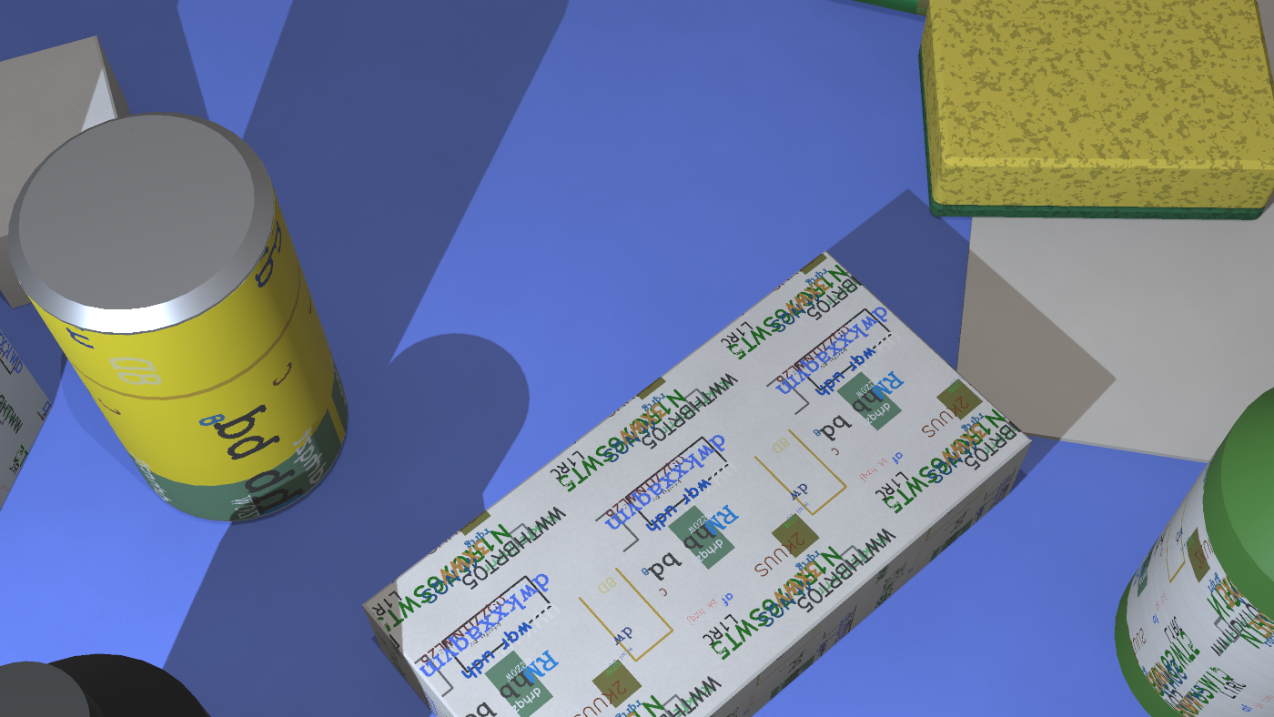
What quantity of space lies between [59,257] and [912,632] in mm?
256

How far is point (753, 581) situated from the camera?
0.457 meters

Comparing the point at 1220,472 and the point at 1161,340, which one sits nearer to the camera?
the point at 1220,472

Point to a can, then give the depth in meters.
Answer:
(184, 310), 0.407 meters

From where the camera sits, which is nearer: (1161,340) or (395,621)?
(395,621)

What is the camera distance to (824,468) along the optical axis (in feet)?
1.553

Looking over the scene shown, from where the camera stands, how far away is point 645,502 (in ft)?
1.539

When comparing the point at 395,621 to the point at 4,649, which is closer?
the point at 395,621

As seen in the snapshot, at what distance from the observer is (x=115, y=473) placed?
518mm

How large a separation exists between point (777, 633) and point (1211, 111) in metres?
0.228

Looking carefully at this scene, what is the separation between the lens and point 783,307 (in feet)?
1.637

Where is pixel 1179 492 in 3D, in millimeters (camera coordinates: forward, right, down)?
(511, 164, 41)

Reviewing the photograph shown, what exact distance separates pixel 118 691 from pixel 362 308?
200 millimetres

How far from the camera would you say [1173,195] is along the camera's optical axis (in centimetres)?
54.3

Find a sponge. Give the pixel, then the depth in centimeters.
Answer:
(1097,109), 53.9 centimeters

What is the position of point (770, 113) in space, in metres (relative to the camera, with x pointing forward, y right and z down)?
(0.581, 0.046, -0.084)

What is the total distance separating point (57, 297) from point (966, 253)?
0.288 metres

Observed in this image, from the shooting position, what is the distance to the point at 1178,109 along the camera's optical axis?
1.766 feet

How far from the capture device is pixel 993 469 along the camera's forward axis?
1.551 feet
